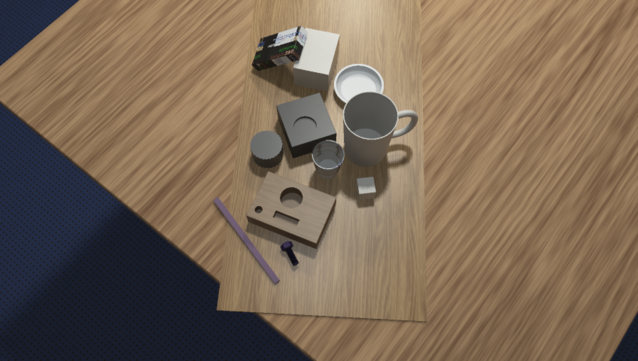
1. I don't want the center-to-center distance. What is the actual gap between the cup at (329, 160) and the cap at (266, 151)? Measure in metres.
0.05m
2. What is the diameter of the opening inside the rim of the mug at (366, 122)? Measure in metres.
0.07m
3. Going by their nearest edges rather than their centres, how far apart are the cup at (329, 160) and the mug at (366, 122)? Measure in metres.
0.01m
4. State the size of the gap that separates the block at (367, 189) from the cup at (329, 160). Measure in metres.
0.03m
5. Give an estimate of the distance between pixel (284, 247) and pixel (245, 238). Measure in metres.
0.06m
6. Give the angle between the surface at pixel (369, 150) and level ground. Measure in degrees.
87°
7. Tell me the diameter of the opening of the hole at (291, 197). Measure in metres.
0.03m
